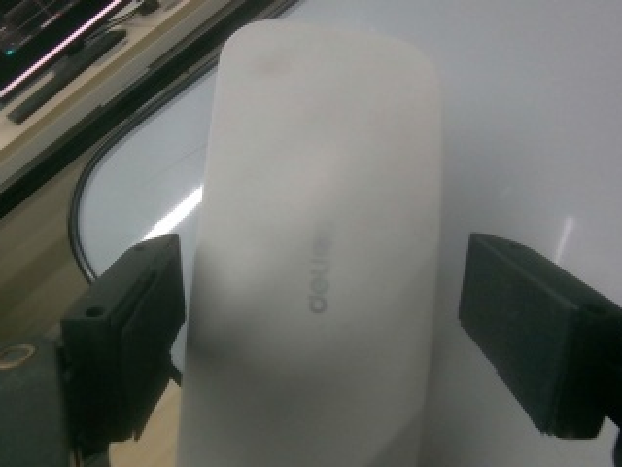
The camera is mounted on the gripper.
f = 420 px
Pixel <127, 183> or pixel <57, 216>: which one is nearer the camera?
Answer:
pixel <127, 183>
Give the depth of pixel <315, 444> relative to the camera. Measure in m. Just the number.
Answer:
0.087
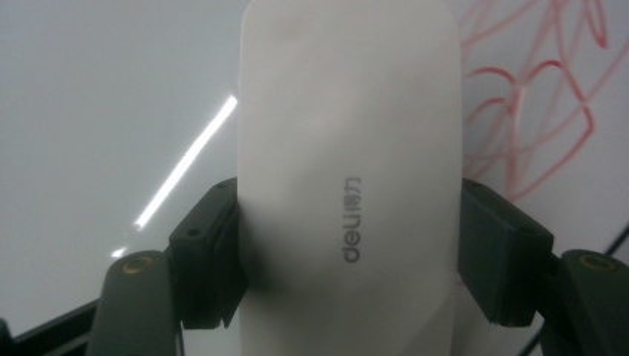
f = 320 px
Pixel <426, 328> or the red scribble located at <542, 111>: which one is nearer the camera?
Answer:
pixel <426, 328>
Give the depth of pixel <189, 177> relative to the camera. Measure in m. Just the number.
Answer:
0.116
